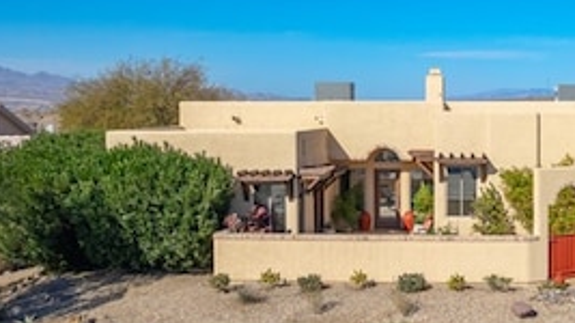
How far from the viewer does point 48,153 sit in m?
21.8

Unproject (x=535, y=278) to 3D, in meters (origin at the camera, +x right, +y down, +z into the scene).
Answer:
(5.73, 2.75, 17.49)

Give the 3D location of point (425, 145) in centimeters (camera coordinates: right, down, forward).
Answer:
(428, -49, 2389)

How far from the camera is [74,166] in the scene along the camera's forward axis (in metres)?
20.8

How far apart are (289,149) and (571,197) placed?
7482 mm

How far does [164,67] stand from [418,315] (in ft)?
97.1

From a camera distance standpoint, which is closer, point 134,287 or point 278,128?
point 134,287

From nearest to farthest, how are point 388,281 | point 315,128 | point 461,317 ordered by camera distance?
point 461,317 → point 388,281 → point 315,128

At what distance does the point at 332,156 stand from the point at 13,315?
10.3 m

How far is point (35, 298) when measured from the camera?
19083 millimetres

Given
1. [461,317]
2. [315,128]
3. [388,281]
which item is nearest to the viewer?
[461,317]

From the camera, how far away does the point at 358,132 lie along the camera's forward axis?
24.4 m

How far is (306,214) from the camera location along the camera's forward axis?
854 inches

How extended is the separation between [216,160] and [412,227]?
6.13 meters

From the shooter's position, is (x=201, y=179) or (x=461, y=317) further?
(x=201, y=179)

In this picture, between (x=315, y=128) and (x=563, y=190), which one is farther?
(x=315, y=128)

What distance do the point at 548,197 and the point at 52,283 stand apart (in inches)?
476

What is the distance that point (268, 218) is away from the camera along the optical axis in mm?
20853

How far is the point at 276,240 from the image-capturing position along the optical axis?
18.9 metres

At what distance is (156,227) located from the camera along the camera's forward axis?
1998cm

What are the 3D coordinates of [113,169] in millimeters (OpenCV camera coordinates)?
(-4154, 181, 20369)

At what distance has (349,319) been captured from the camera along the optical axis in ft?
52.3

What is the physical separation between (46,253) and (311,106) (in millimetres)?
8775
